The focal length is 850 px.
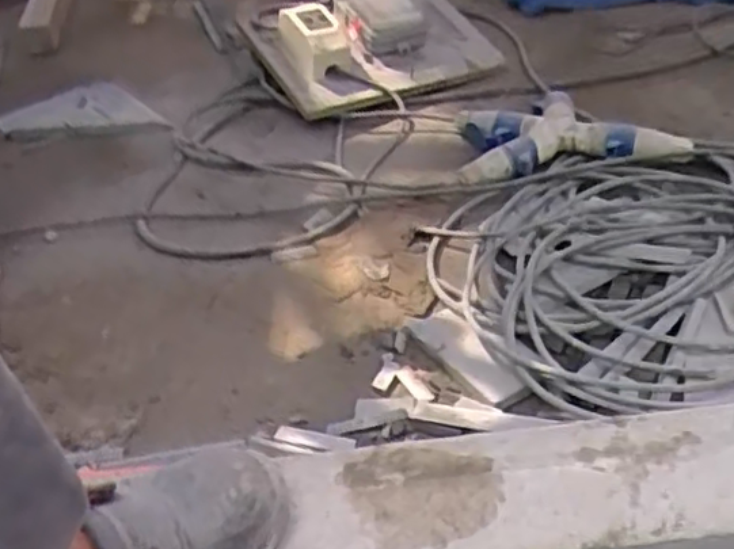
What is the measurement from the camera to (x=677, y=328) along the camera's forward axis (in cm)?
91.1

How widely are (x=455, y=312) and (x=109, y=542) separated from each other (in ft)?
1.876

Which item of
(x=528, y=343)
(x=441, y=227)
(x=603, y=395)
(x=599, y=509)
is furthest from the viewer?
(x=441, y=227)

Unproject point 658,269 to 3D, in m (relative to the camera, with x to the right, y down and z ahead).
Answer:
(0.354, -0.007, 1.006)

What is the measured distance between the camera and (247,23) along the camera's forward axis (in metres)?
1.617

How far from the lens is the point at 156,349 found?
1.046 metres

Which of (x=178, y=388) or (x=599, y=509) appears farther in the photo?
(x=178, y=388)

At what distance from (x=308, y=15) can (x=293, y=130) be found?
21.1 cm

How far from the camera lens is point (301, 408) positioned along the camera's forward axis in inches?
37.35

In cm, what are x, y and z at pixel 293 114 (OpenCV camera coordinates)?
(-12.1, -26.8, 146.1)

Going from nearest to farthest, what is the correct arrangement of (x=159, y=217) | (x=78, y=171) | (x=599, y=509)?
(x=599, y=509)
(x=159, y=217)
(x=78, y=171)

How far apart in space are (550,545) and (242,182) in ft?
3.058

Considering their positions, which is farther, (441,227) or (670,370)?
(441,227)

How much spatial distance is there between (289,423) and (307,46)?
0.781 m

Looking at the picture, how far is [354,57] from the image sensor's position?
152.1 cm

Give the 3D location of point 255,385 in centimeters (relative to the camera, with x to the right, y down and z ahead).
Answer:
(-12.7, 12.9, 99.3)

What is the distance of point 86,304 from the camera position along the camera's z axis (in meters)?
1.171

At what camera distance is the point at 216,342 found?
105.6cm

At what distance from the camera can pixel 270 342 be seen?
3.442 feet

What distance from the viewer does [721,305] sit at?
936 millimetres

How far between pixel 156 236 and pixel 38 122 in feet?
1.543

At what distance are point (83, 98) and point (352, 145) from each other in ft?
1.715

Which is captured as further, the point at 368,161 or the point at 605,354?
the point at 368,161
